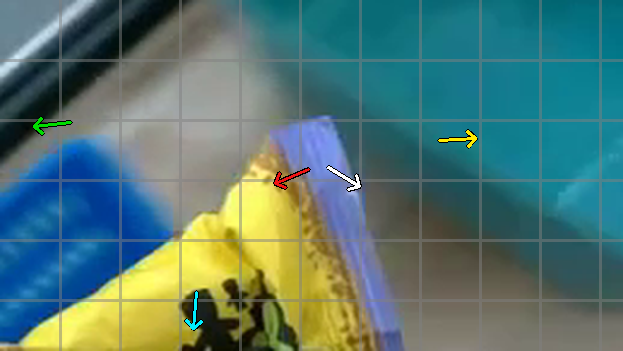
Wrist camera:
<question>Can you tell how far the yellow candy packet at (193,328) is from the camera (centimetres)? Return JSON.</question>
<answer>{"answer_cm": 10.1}</answer>
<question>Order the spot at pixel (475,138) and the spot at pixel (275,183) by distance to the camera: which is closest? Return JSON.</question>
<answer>{"answer": "spot at pixel (275,183)"}</answer>
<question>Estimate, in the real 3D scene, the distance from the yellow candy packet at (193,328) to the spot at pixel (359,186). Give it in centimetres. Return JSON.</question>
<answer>{"answer_cm": 20.6}</answer>
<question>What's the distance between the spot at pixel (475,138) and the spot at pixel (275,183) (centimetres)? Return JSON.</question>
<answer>{"answer_cm": 20.8}</answer>
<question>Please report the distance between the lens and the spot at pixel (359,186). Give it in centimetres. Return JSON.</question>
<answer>{"answer_cm": 30.4}</answer>
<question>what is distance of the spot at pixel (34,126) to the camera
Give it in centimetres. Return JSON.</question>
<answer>{"answer_cm": 32.4}</answer>
